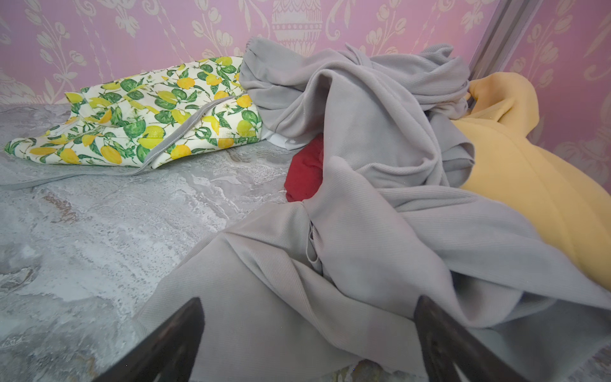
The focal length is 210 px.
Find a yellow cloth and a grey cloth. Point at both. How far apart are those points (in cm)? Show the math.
Yellow cloth: at (518, 175), depth ~ 14.4 cm
Grey cloth: at (308, 281), depth ~ 14.7 cm
Offset across the image ~ 15.7 cm
Depth offset = 14.7 - 14.4 = 0.3 cm
Distance = sqrt(offset across the image**2 + depth offset**2) = sqrt(15.7**2 + 0.3**2) = 15.7 cm
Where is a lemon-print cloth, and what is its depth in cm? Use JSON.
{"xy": [126, 113], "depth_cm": 24.5}
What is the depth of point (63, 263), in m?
0.194
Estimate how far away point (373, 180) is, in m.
0.148
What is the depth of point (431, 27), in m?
0.352
